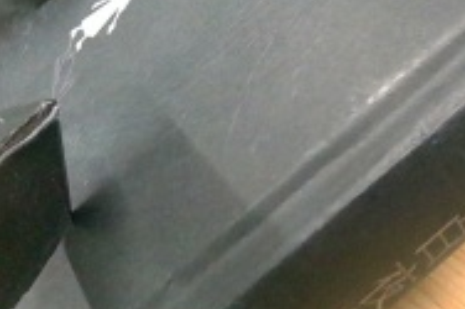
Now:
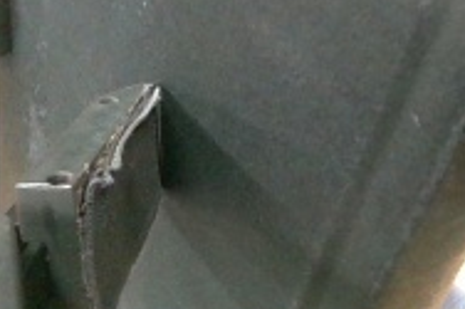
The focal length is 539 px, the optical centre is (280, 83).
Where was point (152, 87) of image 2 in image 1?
moved
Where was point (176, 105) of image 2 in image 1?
moved
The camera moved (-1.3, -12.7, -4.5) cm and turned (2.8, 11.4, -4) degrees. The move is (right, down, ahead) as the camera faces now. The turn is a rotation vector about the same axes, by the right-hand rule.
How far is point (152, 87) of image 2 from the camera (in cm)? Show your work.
In image 1: it moved, so can't triangulate
Depth by eye ≈ 9.2 cm
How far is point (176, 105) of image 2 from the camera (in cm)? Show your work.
In image 1: it moved, so can't triangulate
Depth by eye ≈ 8.9 cm
